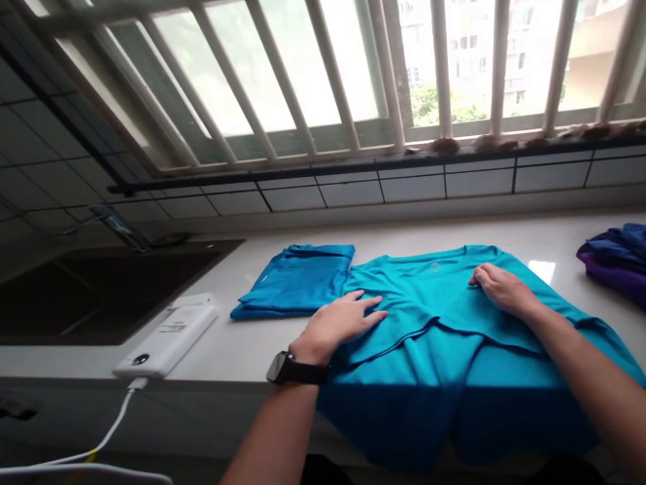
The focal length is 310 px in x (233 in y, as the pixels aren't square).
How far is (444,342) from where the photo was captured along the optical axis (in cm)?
35.3

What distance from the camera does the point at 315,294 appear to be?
0.53 meters

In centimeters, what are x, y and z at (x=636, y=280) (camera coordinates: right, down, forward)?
(41.3, 6.5, 31.5)

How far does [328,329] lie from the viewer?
354 millimetres

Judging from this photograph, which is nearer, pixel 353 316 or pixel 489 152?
pixel 353 316

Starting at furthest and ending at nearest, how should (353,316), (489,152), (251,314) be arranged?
(489,152)
(251,314)
(353,316)

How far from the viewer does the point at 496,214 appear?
0.73 meters

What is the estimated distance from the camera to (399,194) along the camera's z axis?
721 millimetres

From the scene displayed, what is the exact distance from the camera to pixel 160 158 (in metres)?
0.85

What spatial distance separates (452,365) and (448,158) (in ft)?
1.75

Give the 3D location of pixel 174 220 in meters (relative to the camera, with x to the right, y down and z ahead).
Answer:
(-0.397, -0.074, 1.002)

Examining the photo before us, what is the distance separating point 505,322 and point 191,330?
46.0cm

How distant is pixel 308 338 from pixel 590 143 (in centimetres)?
68.6

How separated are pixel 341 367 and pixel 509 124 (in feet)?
2.13

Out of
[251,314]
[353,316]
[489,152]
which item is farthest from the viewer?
[489,152]

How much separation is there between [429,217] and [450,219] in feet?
0.20

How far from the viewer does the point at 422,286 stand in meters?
0.48

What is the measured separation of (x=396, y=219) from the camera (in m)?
0.81

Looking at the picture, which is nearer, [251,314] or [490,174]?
[251,314]

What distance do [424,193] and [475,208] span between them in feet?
0.47

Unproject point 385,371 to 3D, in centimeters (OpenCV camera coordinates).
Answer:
(7.4, 20.7, 34.8)

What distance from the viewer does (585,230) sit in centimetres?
65.7

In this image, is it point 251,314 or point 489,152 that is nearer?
point 251,314
